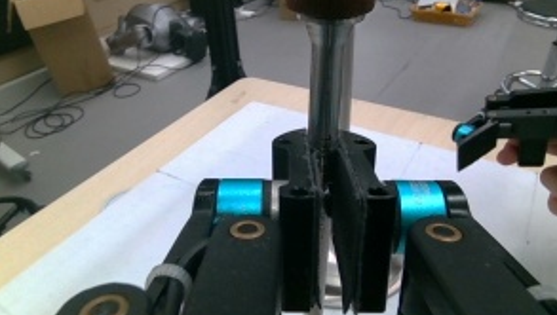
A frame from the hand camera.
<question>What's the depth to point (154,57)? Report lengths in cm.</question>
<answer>Roughly 241.4 centimeters.</answer>
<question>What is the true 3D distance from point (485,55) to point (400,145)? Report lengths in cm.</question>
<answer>Just about 204.6 centimeters.</answer>
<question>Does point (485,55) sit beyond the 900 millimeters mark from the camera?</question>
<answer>Yes.</answer>
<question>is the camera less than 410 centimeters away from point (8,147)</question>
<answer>Yes.</answer>
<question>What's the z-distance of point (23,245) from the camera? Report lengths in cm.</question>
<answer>The camera is 42.3 centimeters from point (23,245).</answer>
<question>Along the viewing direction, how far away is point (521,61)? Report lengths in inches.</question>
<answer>That's 84.0 inches.</answer>
